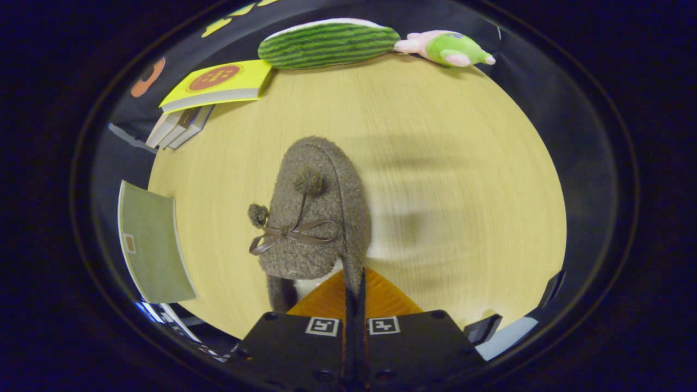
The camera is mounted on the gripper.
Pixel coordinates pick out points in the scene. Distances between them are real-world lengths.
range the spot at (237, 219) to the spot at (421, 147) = 26 cm
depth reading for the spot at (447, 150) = 17 cm
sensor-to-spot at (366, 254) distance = 16 cm
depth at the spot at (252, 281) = 19 cm
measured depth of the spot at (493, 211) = 14 cm
